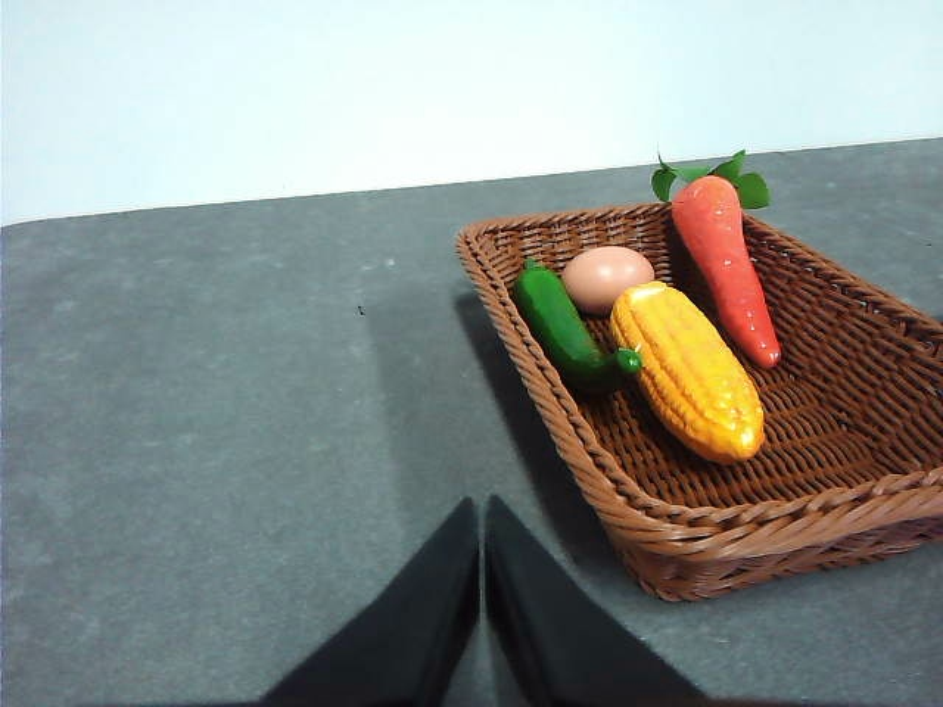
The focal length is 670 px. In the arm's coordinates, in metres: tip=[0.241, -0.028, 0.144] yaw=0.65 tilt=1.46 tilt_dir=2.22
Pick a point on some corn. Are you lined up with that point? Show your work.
Corn: at (690, 370)
Where the gripper would land if lowered straight down: below the image
Error right in the image ~ 0.089 m
Error up in the image ~ 0.165 m
Image right, in the arm's axes = (cos(yaw), sin(yaw)) = (cos(0.65), sin(0.65)) = (0.796, 0.605)
Image up, in the arm's axes = (-sin(yaw), cos(yaw)) = (-0.605, 0.796)
Move = error right * image right + error up * image up = 0.089 * (0.796, 0.605) + 0.165 * (-0.605, 0.796) = (-0.029, 0.185) m
Target = tip + move = (0.241, -0.028) + (-0.029, 0.185) = (0.212, 0.157) m
Distance to move = sqrt((-0.029)**2 + 0.185**2) = 0.187 m
Lined up (within 0.02 m)? 0.187 >= 0.02, so no
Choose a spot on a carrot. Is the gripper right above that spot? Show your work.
Carrot: at (722, 265)
Where the gripper would land if lowered straight down: below the image
Error right in the image ~ 0.141 m
Error up in the image ~ 0.286 m
Image right, in the arm's axes = (cos(yaw), sin(yaw)) = (cos(0.65), sin(0.65)) = (0.796, 0.605)
Image up, in the arm's axes = (-sin(yaw), cos(yaw)) = (-0.605, 0.796)
Move = error right * image right + error up * image up = 0.141 * (0.796, 0.605) + 0.286 * (-0.605, 0.796) = (-0.061, 0.313) m
Target = tip + move = (0.241, -0.028) + (-0.061, 0.313) = (0.180, 0.285) m
Distance to move = sqrt((-0.061)**2 + 0.313**2) = 0.319 m
Lined up (within 0.02 m)? 0.319 >= 0.02, so no
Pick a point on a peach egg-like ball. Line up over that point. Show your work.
Peach egg-like ball: at (606, 274)
Where the gripper would land if lowered straight down: below the image
Error right in the image ~ 0.074 m
Error up in the image ~ 0.293 m
Image right, in the arm's axes = (cos(yaw), sin(yaw)) = (cos(0.65), sin(0.65)) = (0.796, 0.605)
Image up, in the arm's axes = (-sin(yaw), cos(yaw)) = (-0.605, 0.796)
Move = error right * image right + error up * image up = 0.074 * (0.796, 0.605) + 0.293 * (-0.605, 0.796) = (-0.118, 0.278) m
Target = tip + move = (0.241, -0.028) + (-0.118, 0.278) = (0.123, 0.250) m
Distance to move = sqrt((-0.118)**2 + 0.278**2) = 0.302 m
Already lined up (within 0.02 m)? 0.302 >= 0.02, so no
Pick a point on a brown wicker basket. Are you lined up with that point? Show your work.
Brown wicker basket: at (855, 503)
Where the gripper would land if lowered straight down: below the image
Error right in the image ~ 0.114 m
Error up in the image ~ 0.073 m
Image right, in the arm's axes = (cos(yaw), sin(yaw)) = (cos(0.65), sin(0.65)) = (0.796, 0.605)
Image up, in the arm's axes = (-sin(yaw), cos(yaw)) = (-0.605, 0.796)
Move = error right * image right + error up * image up = 0.114 * (0.796, 0.605) + 0.073 * (-0.605, 0.796) = (0.047, 0.127) m
Target = tip + move = (0.241, -0.028) + (0.047, 0.127) = (0.288, 0.099) m
Distance to move = sqrt(0.047**2 + 0.127**2) = 0.135 m
Lined up (within 0.02 m)? 0.135 >= 0.02, so no
